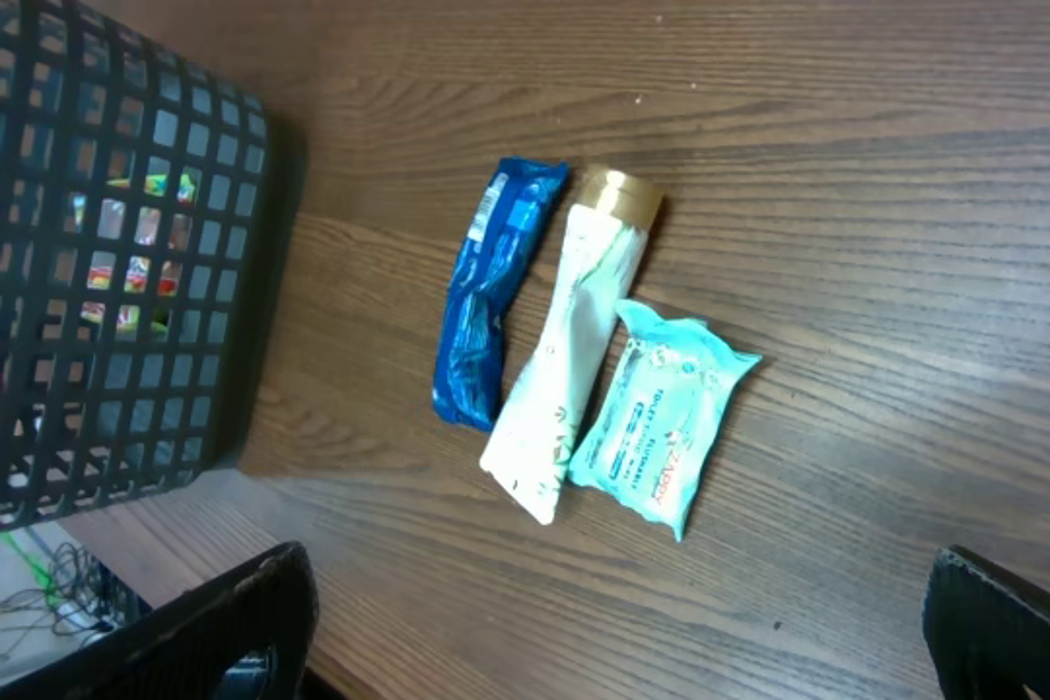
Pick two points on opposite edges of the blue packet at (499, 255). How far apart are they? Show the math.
Physical size ≈ 18.7 cm
Edge pixels: (451, 422), (528, 159)
Size in pixels = √((528 - 451)² + (422 - 159)²) = 274 px
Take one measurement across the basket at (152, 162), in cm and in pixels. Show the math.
Physical size ≈ 35.9 cm
Edge pixels: (150, 41), (150, 492)
Size in pixels = 492 - 41 = 451 px
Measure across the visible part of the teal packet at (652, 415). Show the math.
Physical size ≈ 11.2 cm
Edge pixels: (616, 498), (694, 319)
Size in pixels = √((694 - 616)² + (498 - 319)²) = 195 px
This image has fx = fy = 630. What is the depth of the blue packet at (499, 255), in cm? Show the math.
Depth = focal length × physical size / size in pixels = 630 × 18.7 / 274 = 43.0 cm
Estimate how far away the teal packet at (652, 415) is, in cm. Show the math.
Depth = focal length × physical size / size in pixels = 630 × 11.2 / 195 = 36.2 cm
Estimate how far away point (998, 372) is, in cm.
29.9
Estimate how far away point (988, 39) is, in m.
0.310
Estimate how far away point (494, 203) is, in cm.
41.6
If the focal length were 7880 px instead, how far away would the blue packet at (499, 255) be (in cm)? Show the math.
Depth = focal length × physical size / size in pixels = 7880 × 18.7 / 274 = 537.8 cm
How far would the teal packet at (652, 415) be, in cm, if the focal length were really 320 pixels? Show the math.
Depth = focal length × physical size / size in pixels = 320 × 11.2 / 195 = 18.4 cm
